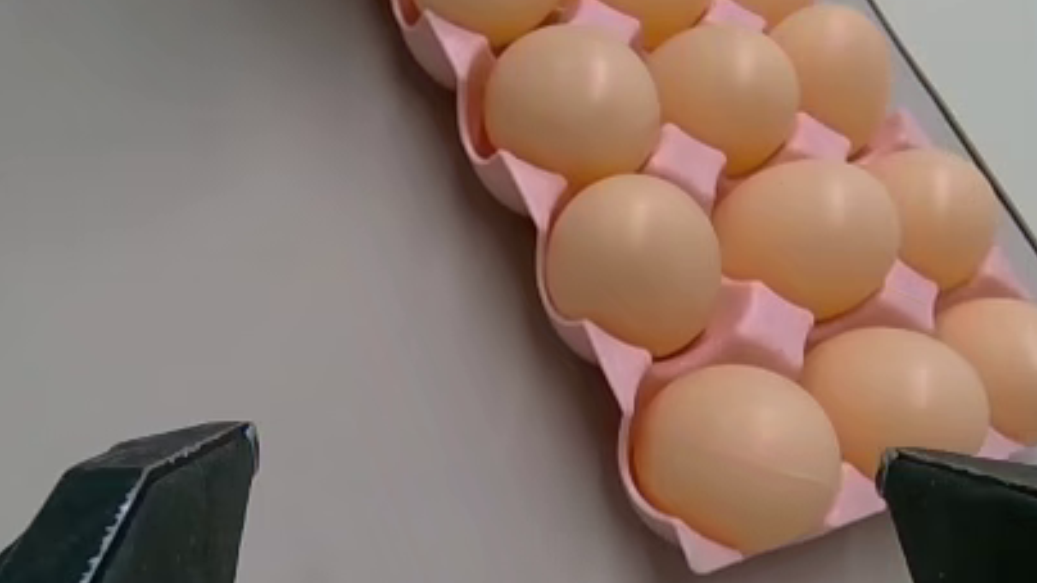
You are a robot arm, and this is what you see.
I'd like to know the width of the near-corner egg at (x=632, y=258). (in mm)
39 mm
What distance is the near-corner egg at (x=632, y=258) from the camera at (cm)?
21.3 cm
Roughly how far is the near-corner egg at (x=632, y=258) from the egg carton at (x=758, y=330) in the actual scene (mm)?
35 mm
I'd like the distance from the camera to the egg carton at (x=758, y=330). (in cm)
22.4 cm
